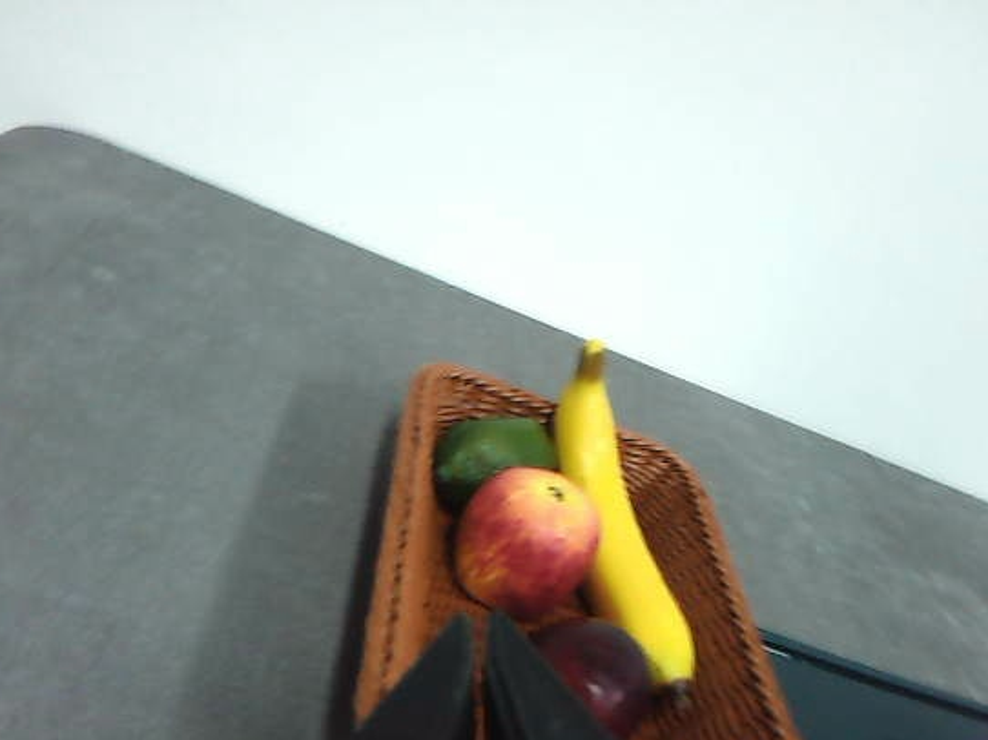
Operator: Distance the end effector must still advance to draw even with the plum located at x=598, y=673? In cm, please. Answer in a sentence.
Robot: To be level with the plum located at x=598, y=673, the gripper must still advance 17.2 cm.
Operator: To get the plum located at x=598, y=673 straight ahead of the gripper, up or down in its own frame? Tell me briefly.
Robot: It's down.
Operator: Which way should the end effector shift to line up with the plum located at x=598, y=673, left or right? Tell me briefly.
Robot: The plum located at x=598, y=673 lies to the gripper's right.
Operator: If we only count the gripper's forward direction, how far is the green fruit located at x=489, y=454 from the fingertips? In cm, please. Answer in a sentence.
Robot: Only counting the approach direction, the green fruit located at x=489, y=454 is forward of the fingertip plane by 30.4 cm.
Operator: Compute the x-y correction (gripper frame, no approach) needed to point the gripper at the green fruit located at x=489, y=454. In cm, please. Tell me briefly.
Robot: It's 0.4 cm to the right and 9.1 cm down.
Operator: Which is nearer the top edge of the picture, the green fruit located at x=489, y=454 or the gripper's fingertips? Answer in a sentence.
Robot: The green fruit located at x=489, y=454 is closer to the top edge than the gripper's fingertips.
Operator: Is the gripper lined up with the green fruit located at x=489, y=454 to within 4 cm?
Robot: Nope.
